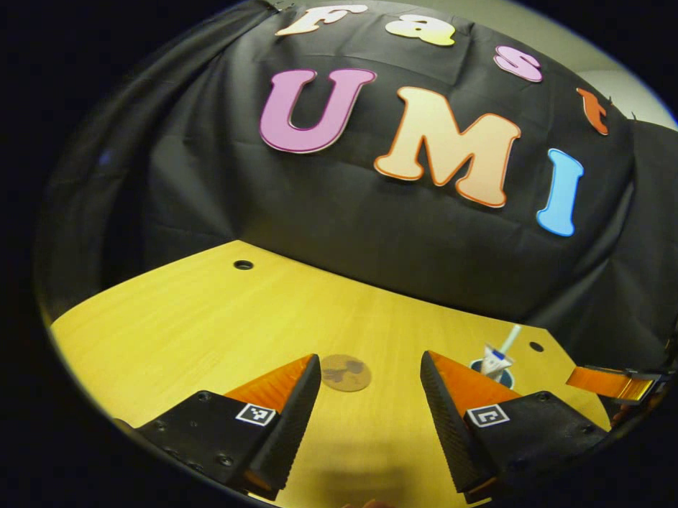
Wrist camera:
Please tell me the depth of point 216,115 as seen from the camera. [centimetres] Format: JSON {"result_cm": 53.8}
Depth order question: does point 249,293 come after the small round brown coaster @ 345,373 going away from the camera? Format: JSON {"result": true}
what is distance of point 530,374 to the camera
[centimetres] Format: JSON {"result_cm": 29.8}
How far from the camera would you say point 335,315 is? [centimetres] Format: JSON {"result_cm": 44.6}
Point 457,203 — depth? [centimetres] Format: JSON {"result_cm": 49.8}
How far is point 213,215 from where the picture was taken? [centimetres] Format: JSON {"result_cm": 66.7}
